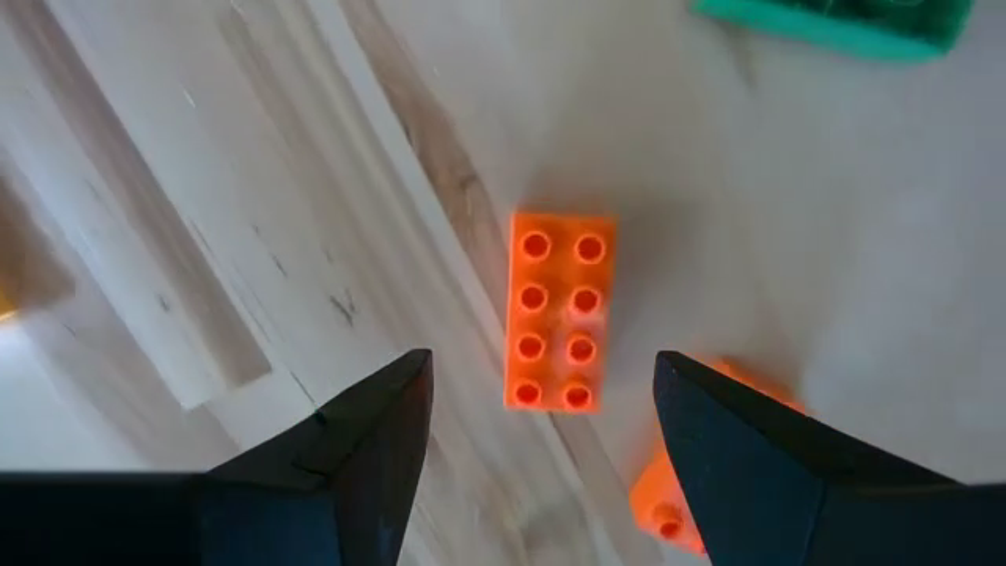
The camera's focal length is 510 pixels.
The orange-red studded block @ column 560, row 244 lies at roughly 15.5 centimetres from the camera.
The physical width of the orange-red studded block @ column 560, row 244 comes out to 3.1 centimetres.
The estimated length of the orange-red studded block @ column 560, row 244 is 6.3 centimetres.
